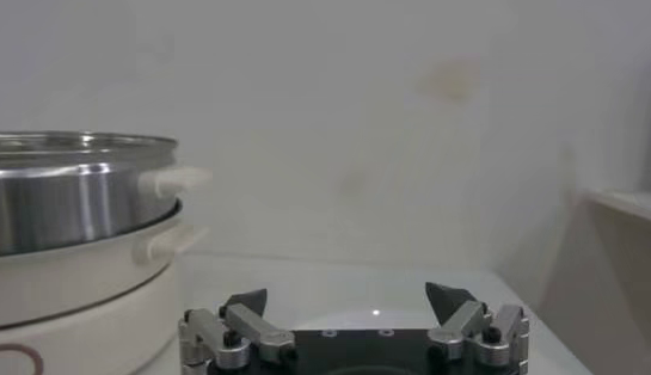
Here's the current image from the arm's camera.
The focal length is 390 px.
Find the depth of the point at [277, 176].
The distance between the lens and the point at [277, 176] is 26.2 in.
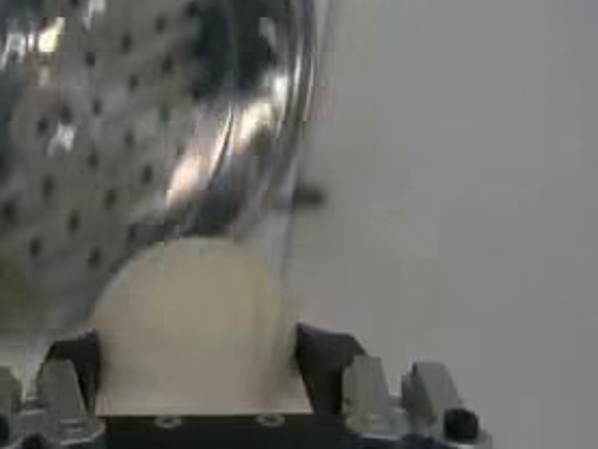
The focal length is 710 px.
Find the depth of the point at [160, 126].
The distance between the lens and the point at [160, 126] is 14.8 in.
